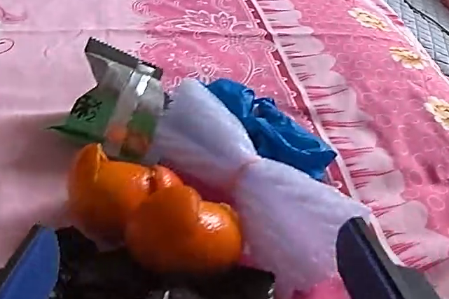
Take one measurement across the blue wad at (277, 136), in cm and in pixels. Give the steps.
Real span ≈ 9.9 cm
Endpoints: (210, 82), (325, 175)
Apparent span = √((325 - 210)² + (175 - 82)²) = 148 px
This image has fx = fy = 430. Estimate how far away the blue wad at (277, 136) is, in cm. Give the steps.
Depth = focal length · real span / apparent span = 430 · 9.9 / 148 = 28.8 cm
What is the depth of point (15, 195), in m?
0.24
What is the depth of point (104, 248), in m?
0.21
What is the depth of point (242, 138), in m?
0.25
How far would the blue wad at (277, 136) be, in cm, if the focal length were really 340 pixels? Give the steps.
Depth = focal length · real span / apparent span = 340 · 9.9 / 148 = 22.7 cm
